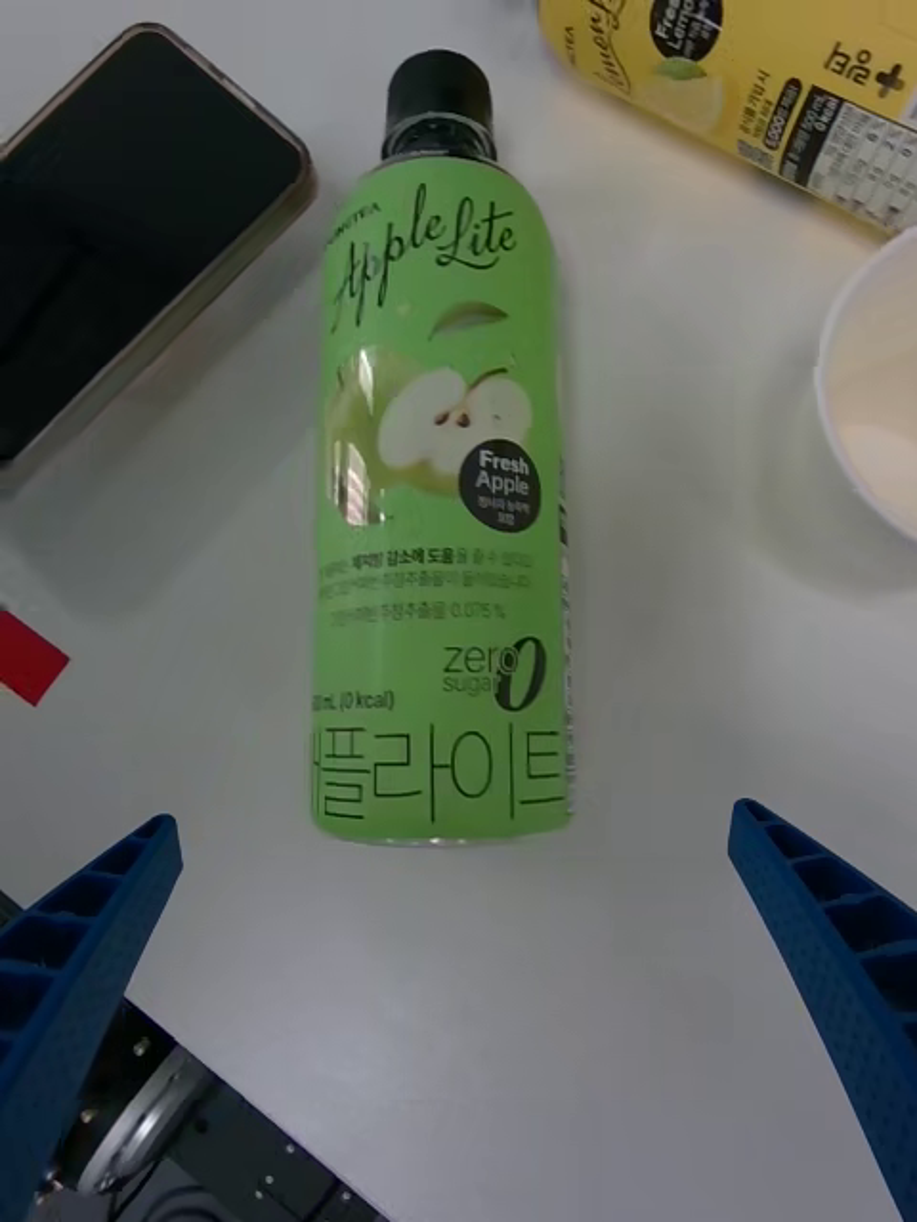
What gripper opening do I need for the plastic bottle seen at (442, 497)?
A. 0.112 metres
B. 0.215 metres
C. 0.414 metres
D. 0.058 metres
D. 0.058 metres
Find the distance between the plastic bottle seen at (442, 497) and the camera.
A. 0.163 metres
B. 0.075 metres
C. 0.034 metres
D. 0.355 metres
A. 0.163 metres
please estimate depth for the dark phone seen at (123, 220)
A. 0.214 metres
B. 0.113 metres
A. 0.214 metres
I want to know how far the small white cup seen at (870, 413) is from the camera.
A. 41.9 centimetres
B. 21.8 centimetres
B. 21.8 centimetres
